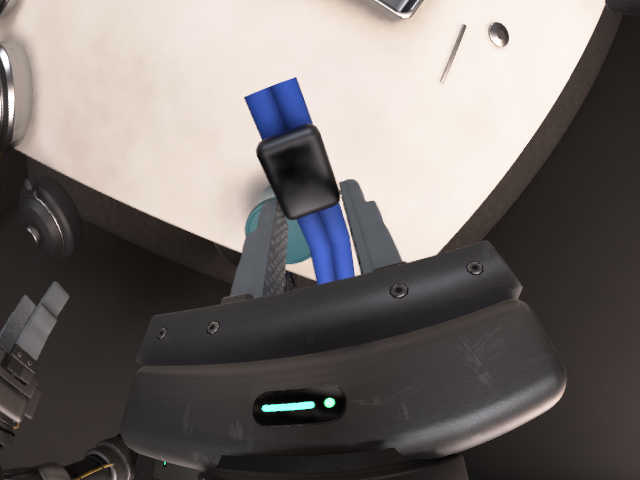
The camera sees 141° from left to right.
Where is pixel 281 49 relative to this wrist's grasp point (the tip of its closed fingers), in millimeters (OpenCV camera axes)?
(-52, -260, 157)

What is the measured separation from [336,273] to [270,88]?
134mm

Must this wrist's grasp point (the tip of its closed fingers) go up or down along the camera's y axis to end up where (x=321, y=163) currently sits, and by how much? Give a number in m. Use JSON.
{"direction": "up", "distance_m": 0.018}

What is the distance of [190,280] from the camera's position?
1482mm

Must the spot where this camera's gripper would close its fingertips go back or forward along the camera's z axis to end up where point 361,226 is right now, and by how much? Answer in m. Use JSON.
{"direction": "back", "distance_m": 0.047}

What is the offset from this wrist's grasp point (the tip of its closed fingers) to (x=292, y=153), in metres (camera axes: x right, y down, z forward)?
(-0.009, -0.022, -0.027)

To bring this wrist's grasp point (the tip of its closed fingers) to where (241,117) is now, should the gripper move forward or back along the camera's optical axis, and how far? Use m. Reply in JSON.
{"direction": "forward", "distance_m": 0.218}

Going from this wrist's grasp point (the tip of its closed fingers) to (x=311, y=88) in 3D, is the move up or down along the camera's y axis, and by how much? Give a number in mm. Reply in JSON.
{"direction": "up", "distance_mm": 210}

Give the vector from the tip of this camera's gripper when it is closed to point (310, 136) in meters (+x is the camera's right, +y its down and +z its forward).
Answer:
(0.000, -0.030, -0.031)

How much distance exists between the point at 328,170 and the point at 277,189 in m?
0.029

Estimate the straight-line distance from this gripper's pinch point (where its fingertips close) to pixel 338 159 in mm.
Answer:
298

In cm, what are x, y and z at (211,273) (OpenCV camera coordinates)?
(-70.9, 21.9, 158.5)

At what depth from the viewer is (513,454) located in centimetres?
70.9

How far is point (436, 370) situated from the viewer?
41mm

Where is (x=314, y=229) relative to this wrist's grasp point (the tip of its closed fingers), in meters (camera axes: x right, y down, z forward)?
(0.001, 0.014, 0.016)

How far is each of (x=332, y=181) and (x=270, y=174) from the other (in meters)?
0.033

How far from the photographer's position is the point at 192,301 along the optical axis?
1384 millimetres

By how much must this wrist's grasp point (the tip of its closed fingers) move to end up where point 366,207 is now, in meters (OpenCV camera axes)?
(0.025, 0.006, -0.038)

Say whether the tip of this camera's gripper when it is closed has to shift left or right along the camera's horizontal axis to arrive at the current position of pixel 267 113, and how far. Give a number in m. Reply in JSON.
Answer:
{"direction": "left", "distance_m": 0.023}

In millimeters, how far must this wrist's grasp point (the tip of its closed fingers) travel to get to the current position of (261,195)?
300
